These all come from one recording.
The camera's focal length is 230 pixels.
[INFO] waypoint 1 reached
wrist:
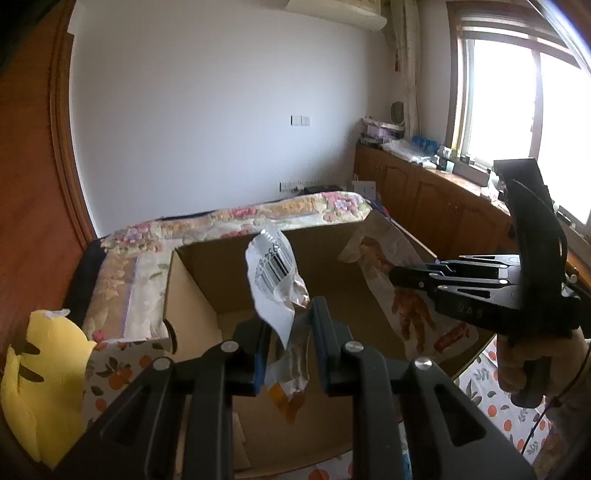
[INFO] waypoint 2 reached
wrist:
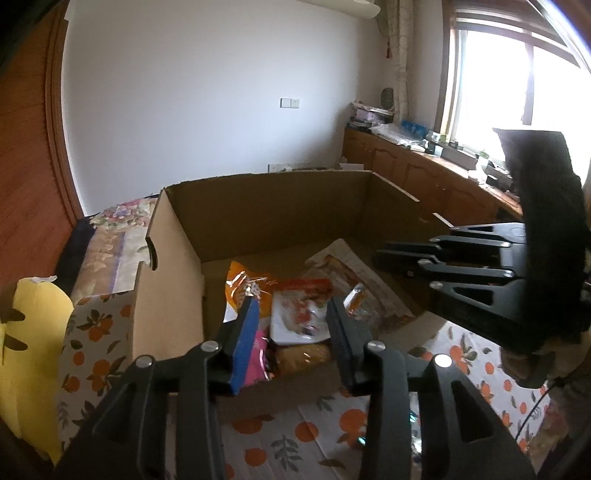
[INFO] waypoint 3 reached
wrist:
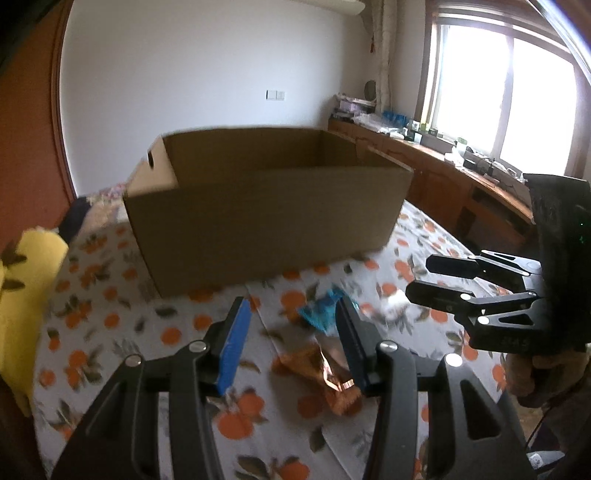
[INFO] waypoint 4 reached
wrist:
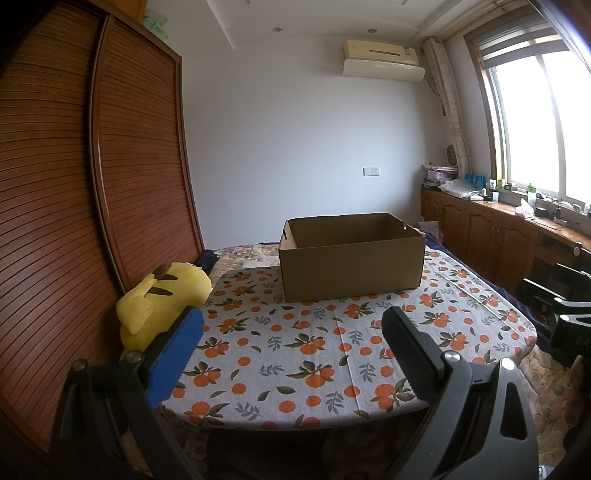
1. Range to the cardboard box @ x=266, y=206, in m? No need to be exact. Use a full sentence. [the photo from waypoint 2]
The cardboard box @ x=266, y=206 sits 0.3 m from the camera.
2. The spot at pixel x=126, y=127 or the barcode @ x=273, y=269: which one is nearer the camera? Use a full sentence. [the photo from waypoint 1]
Depth-wise, of the spot at pixel x=126, y=127 and the barcode @ x=273, y=269, the nearer is the barcode @ x=273, y=269.
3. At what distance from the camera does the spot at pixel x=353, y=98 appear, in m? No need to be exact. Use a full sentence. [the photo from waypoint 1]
The distance from the camera to the spot at pixel x=353, y=98 is 1.7 m.
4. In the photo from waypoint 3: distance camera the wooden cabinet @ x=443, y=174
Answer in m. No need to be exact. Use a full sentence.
The depth of the wooden cabinet @ x=443, y=174 is 1.1 m.
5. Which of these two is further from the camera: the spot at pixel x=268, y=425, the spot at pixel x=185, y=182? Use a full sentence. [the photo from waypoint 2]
Between the spot at pixel x=268, y=425 and the spot at pixel x=185, y=182, the greater distance from the camera belongs to the spot at pixel x=185, y=182.
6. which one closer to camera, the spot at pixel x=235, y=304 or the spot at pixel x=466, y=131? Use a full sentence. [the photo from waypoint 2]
Of the spot at pixel x=466, y=131 and the spot at pixel x=235, y=304, the one nearer the lens is the spot at pixel x=235, y=304.
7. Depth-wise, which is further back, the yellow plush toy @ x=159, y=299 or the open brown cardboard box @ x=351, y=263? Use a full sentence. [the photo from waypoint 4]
Out of the yellow plush toy @ x=159, y=299 and the open brown cardboard box @ x=351, y=263, the one further from the camera is the yellow plush toy.
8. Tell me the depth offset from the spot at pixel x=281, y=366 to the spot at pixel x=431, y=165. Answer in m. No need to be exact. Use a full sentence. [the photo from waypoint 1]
Along the optical axis, the spot at pixel x=431, y=165 is offset behind the spot at pixel x=281, y=366 by 1.2 m.
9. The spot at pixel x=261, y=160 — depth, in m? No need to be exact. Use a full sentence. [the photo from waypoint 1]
The camera is separated from the spot at pixel x=261, y=160 by 1.8 m.
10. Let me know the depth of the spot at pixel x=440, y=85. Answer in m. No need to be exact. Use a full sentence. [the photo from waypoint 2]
The spot at pixel x=440, y=85 appears at a camera distance of 1.2 m.
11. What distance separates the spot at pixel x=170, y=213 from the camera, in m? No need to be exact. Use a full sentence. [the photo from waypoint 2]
The spot at pixel x=170, y=213 has a depth from the camera of 0.2 m.
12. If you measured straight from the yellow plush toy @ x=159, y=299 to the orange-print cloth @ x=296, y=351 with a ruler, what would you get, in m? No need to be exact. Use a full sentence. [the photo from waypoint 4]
The distance from the yellow plush toy @ x=159, y=299 to the orange-print cloth @ x=296, y=351 is 0.5 m.
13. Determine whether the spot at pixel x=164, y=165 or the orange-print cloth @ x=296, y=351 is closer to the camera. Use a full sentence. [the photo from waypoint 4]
Between the spot at pixel x=164, y=165 and the orange-print cloth @ x=296, y=351, the lens is nearest to the orange-print cloth @ x=296, y=351.
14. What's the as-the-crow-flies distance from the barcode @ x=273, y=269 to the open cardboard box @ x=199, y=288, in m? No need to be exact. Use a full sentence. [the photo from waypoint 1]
The vector from the barcode @ x=273, y=269 to the open cardboard box @ x=199, y=288 has a length of 0.2 m.
